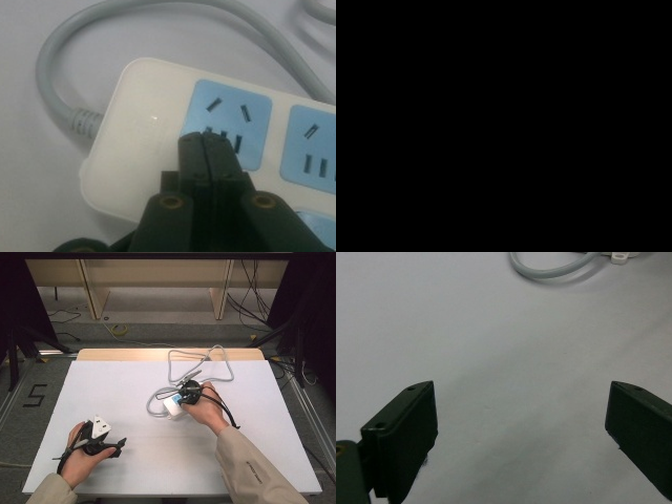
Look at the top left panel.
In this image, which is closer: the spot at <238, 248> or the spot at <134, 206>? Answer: Looks like the spot at <238, 248>.
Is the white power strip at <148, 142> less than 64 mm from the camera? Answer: No
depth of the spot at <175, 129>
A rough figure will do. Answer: I'd estimate 118 mm.
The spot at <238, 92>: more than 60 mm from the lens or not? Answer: Yes
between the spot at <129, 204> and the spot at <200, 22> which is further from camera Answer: The spot at <200, 22> is farther.
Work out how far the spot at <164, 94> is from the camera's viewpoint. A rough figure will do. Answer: 124 mm, roughly.
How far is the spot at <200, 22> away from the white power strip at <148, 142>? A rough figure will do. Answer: It's about 93 mm.
